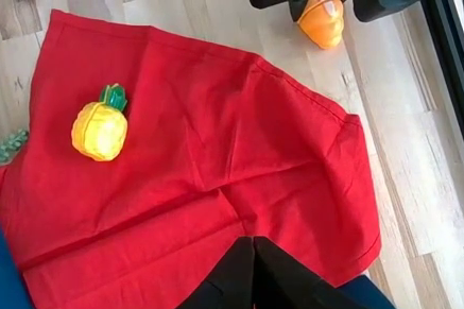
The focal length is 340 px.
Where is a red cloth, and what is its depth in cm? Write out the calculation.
Position in the image: (194, 169)
Edges: (2, 166), (370, 166)
Apparent span = 370 − 2 = 368 px
Physical span ≈ 37.4 cm
Depth = focal length × physical span ÷ apparent span = 340 × 37.4 ÷ 368 = 34.6 cm
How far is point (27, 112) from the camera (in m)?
0.360
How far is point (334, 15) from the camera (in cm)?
34.5
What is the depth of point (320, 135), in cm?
34.2
